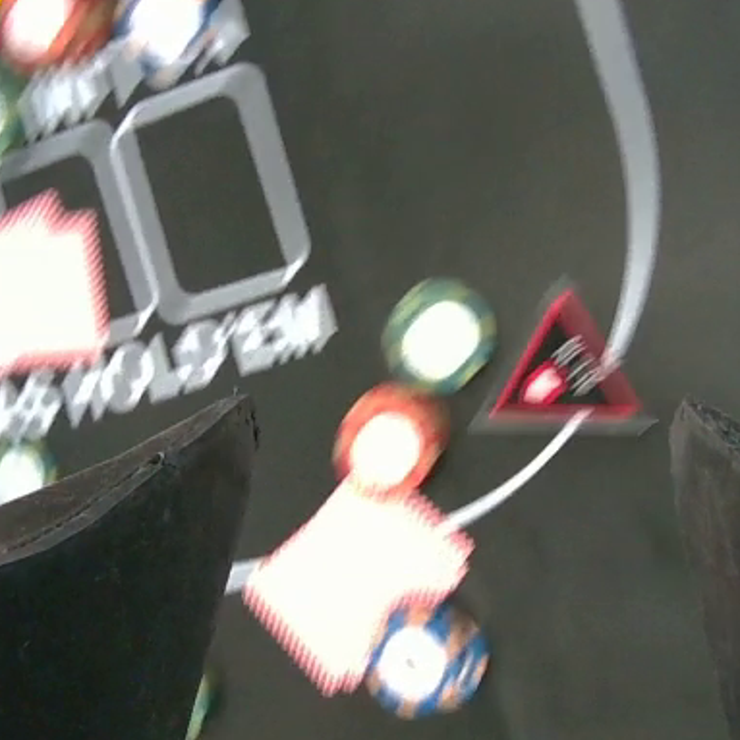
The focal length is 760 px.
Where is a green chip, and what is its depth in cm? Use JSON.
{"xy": [437, 337], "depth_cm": 31.3}
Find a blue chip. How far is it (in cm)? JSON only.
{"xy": [424, 659], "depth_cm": 31.5}
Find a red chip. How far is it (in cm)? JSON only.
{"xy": [391, 439], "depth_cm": 30.9}
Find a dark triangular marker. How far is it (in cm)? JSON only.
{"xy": [565, 370], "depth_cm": 30.7}
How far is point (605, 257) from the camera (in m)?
0.306
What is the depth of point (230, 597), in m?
0.355
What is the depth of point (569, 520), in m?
0.318
